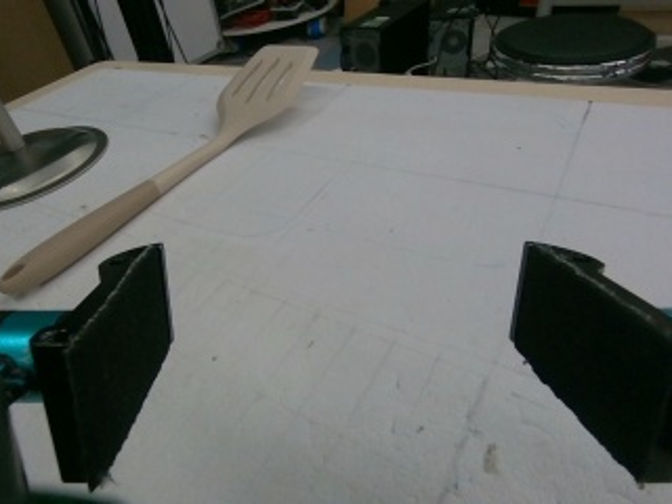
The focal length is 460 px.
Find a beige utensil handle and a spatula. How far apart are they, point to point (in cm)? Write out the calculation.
Beige utensil handle: pixel (89, 232), depth ≈ 28.6 cm
Spatula: pixel (261, 89), depth ≈ 38.6 cm
Gap across the image ≈ 16.1 cm
Depth gap = 38.6 - 28.6 = 10.0 cm
Total distance = sqrt(gap across the image^2 + depth gap^2) = sqrt(16.1^2 + 10.0^2) = 19.0 cm
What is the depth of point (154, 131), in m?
0.43
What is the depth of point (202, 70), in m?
0.54
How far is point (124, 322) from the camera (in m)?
0.08
